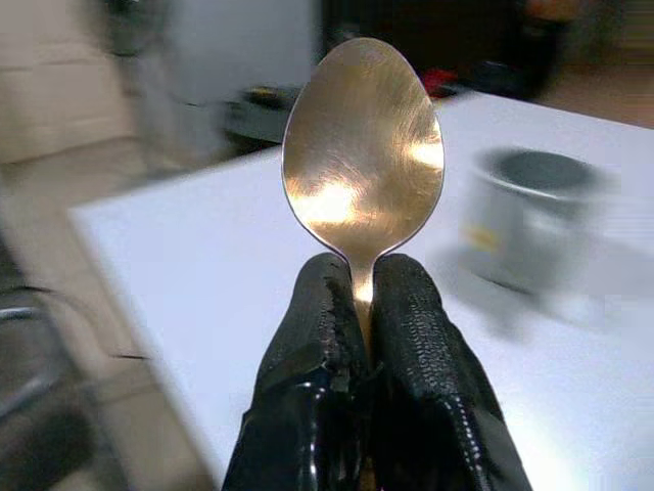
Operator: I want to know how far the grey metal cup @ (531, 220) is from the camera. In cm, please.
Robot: 27.9cm
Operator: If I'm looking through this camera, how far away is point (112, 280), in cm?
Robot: 34.7cm
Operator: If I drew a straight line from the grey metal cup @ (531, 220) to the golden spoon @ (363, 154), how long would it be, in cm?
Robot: 20.8cm
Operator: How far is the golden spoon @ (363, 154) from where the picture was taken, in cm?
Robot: 11.6cm
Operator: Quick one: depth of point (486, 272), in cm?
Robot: 33.3cm
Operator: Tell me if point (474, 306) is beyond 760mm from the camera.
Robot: No
